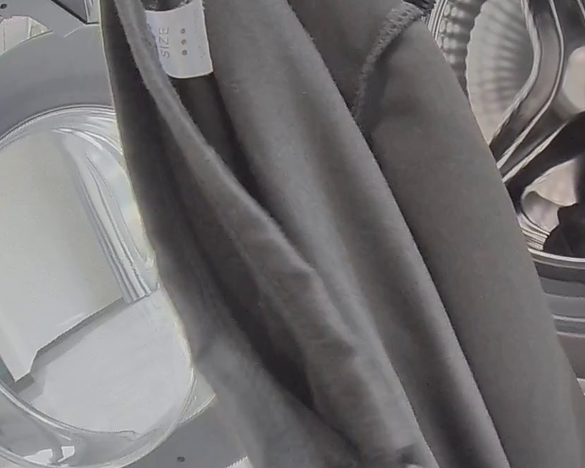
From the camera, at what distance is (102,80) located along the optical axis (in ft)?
0.941

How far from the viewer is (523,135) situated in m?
0.436

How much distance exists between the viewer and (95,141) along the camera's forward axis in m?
0.282

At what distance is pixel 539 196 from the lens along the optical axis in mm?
460

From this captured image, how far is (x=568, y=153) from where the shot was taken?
39.6cm

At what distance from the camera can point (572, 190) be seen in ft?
1.355

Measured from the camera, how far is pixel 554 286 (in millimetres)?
241

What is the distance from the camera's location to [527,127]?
0.426 m

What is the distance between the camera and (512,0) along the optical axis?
1.244ft
